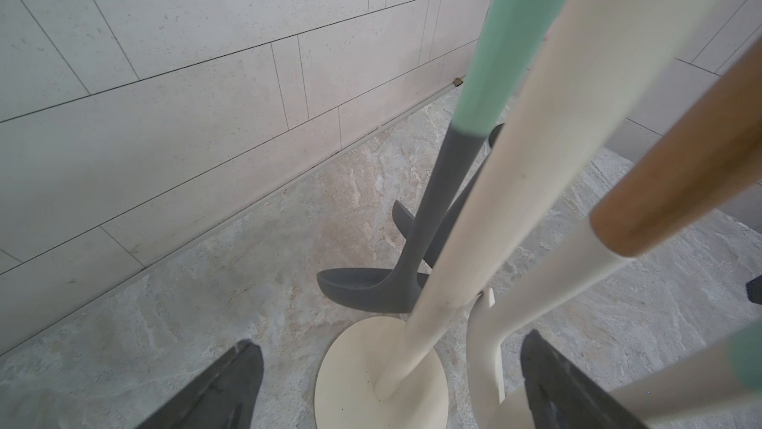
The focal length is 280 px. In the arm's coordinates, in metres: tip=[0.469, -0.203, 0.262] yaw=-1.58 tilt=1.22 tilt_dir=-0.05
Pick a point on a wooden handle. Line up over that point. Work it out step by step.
Wooden handle: pixel (645, 208)
Where the gripper would land: (368, 426)
Gap right in the picture: about 0.060 m
Gap up in the picture: about 0.019 m
Picture right, in the arm's axes = (cos(yaw), sin(yaw)) = (cos(-1.58), sin(-1.58)) = (-0.009, -1.000)
Picture up, in the arm's axes = (-sin(yaw), cos(yaw)) = (1.000, -0.009)
Move = gap right * picture right + gap up * picture up = 0.060 * (-0.009, -1.000) + 0.019 * (1.000, -0.009) = (0.018, -0.060) m
New position = tip + move = (0.469, -0.203) + (0.018, -0.060) = (0.487, -0.263) m
Length of the move = sqrt(0.018^2 + (-0.060)^2) = 0.063 m
Already lined up (within 0.02 m)? 0.063 >= 0.02, so no
